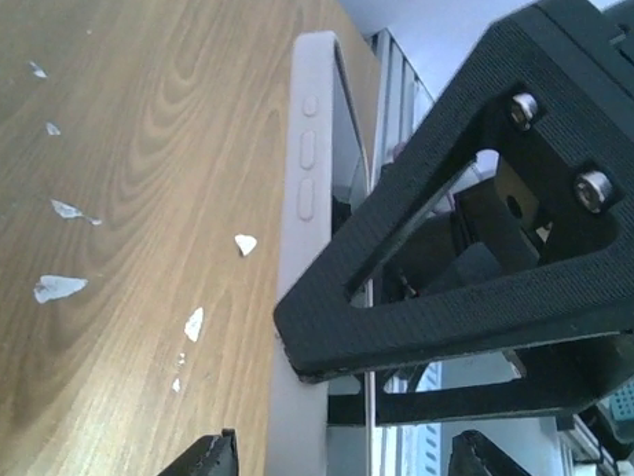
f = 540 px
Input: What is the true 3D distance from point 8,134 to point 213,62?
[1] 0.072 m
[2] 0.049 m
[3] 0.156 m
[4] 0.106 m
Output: 3
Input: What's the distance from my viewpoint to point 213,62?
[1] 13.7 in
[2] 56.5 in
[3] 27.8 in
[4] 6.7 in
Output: 1
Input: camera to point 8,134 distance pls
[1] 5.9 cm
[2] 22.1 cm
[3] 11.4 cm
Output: 2
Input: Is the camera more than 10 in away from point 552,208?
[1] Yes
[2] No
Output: 2
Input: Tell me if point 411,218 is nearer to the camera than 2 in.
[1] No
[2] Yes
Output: 1
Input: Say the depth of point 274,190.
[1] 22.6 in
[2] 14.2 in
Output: 2
